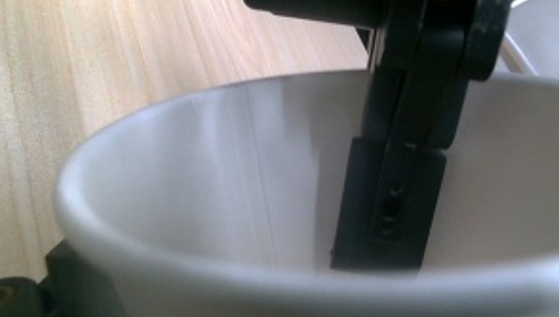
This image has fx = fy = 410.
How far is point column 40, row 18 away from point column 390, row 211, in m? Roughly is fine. ~0.16 meters
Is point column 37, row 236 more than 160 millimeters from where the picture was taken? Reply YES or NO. NO
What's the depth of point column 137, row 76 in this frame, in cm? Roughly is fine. ~20 centimeters
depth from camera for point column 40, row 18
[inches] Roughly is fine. ~7 inches
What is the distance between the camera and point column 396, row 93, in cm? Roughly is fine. ~9 centimeters
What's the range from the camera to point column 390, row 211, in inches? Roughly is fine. ~3 inches
